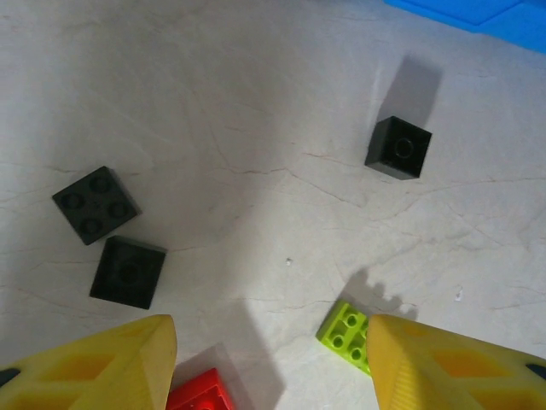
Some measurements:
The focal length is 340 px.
the point at (342, 306) camera range - 222 mm.
measured depth of the point at (310, 257) - 224 mm.
the point at (81, 64) distance from viewpoint - 192 mm.
estimated depth of the point at (88, 35) - 193 mm.
distance camera to the point at (327, 273) - 227 mm.
